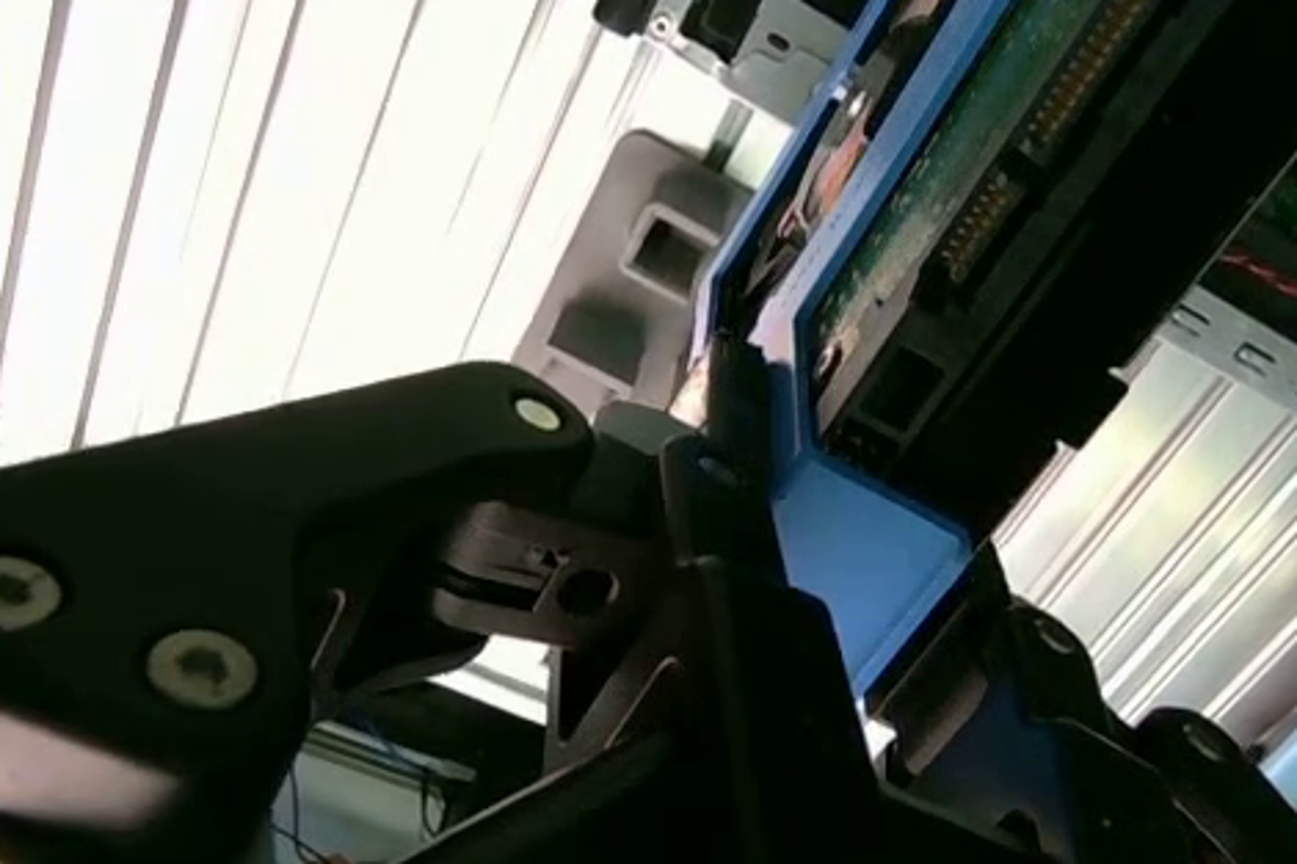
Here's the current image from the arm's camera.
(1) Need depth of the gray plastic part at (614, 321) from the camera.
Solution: 45 cm.
